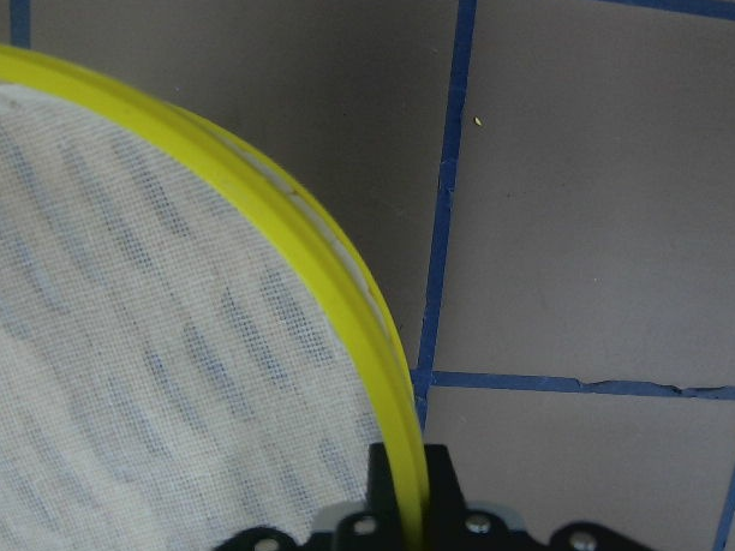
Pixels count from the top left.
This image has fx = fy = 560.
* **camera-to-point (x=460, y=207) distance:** 0.333 meters
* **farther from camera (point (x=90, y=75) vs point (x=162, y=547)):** Point (x=162, y=547)
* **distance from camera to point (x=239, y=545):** 0.106 meters
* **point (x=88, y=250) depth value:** 0.150 meters
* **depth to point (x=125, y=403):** 0.161 meters
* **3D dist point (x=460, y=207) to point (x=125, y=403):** 0.227 meters
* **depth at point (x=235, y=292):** 0.151 meters
